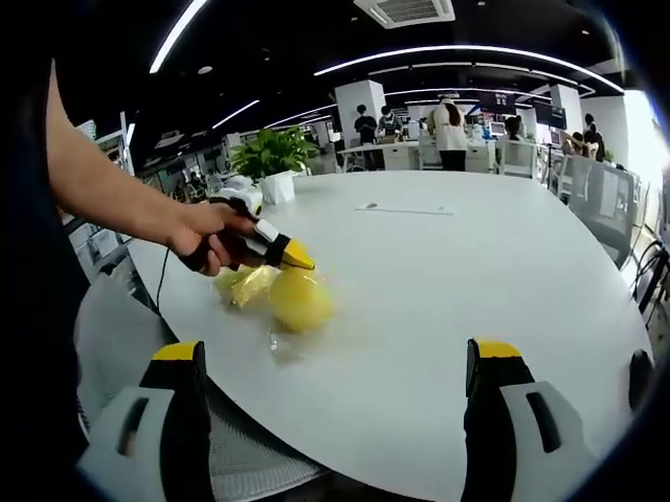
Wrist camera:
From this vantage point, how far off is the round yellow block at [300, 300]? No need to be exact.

0.27 m.

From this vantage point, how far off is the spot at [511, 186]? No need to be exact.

0.65 m.

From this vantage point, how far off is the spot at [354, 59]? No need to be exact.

3.07 m.

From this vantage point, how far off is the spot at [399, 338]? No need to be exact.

0.24 m.

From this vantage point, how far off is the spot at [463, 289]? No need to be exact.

0.28 m.

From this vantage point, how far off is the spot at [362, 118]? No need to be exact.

4.34 m.

